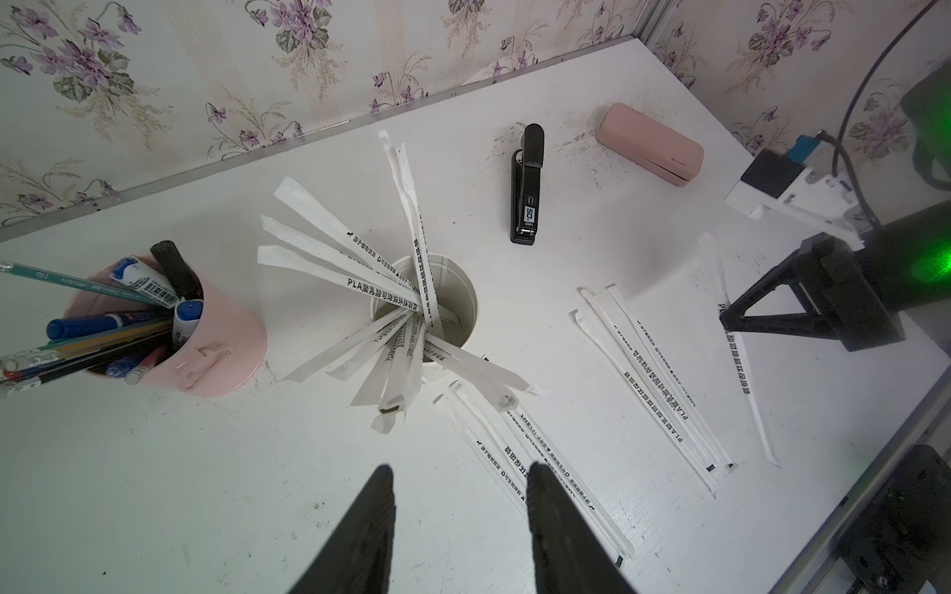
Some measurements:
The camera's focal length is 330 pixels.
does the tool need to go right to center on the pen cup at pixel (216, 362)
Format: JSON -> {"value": false}
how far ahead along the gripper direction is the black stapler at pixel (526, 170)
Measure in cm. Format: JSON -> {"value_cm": 39.8}
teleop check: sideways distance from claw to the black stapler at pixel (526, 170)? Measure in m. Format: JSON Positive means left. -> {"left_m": -0.075}
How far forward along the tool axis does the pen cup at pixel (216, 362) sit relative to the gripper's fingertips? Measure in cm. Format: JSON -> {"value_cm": 16.5}
